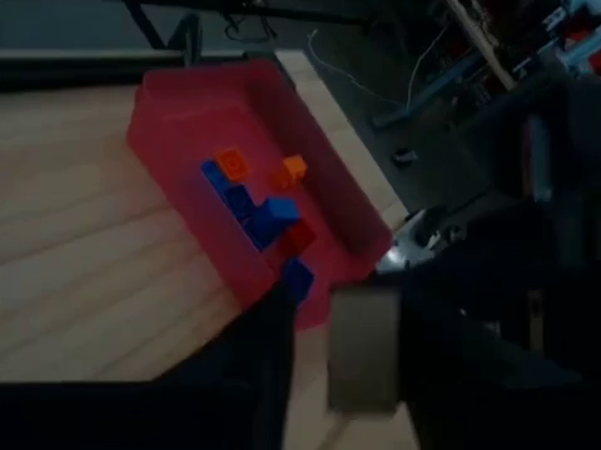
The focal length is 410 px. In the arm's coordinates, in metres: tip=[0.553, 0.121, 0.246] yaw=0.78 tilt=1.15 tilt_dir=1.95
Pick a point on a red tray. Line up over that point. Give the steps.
Red tray: at (217, 108)
Spot straight below the gripper: (75, 432)
Offset right in the image ≈ 0.038 m
Offset up in the image ≈ 0.340 m
Image right, in the arm's axes = (cos(yaw), sin(yaw)) = (cos(0.78), sin(0.78)) = (0.711, 0.703)
Image up, in the arm's axes = (-sin(yaw), cos(yaw)) = (-0.703, 0.711)
Move = offset right × image right + offset up × image up = 0.038 × (0.711, 0.703) + 0.340 × (-0.703, 0.711) = (-0.212, 0.268) m
Target = tip + move = (0.553, 0.121) + (-0.212, 0.268) = (0.341, 0.389) m
Length of the move = √((-0.212)² + 0.268²) = 0.342 m
Lined up before the move (within 0.02 m)? 0.342 ≥ 0.02, so no
